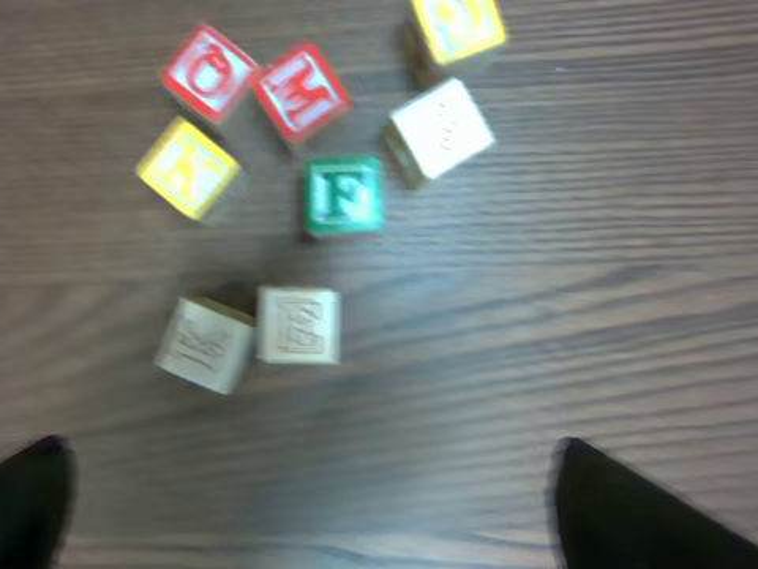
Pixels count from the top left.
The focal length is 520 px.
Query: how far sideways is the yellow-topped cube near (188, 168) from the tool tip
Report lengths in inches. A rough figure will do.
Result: Roughly 2 in to the left for the yellow-topped cube near (188, 168).
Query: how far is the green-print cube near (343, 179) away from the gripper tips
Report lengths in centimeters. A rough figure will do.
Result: Close to 13 cm.
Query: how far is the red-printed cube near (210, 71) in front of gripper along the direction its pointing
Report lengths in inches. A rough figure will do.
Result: Around 6 in forward.
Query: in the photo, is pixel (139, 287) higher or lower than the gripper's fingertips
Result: Pixel (139, 287) is higher in the photo.
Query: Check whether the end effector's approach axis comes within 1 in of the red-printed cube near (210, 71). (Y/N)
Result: N.
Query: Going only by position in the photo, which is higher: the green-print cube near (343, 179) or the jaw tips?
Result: The green-print cube near (343, 179) is higher in the photo.
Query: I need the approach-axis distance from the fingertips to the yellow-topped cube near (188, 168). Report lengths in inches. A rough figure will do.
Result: Still 5 in.
